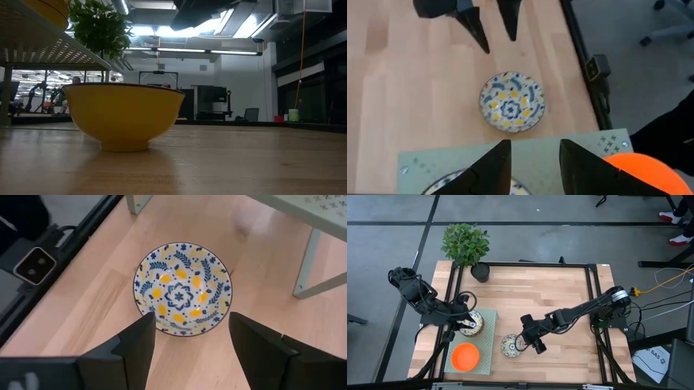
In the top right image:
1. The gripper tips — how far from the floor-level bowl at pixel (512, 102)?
14.6 in away.
